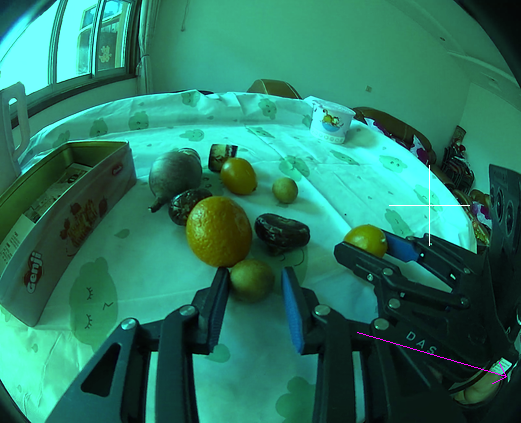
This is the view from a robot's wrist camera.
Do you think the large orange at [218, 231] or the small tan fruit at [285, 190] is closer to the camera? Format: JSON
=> {"answer": "large orange"}
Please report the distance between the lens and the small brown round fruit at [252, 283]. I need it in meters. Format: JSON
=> {"answer_m": 0.106}
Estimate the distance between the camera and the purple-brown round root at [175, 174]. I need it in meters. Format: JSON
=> {"answer_m": 0.145}
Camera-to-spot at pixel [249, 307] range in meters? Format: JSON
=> {"answer_m": 0.116}
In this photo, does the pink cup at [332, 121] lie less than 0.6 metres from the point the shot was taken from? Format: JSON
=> {"answer": true}
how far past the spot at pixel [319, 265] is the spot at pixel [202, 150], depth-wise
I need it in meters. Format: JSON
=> {"answer_m": 0.117}
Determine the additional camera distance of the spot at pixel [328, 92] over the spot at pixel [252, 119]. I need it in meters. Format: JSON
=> {"answer_m": 1.679}
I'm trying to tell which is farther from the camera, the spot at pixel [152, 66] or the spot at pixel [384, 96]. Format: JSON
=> {"answer": "spot at pixel [384, 96]"}
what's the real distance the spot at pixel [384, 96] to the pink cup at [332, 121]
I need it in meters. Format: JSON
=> {"answer_m": 2.893}
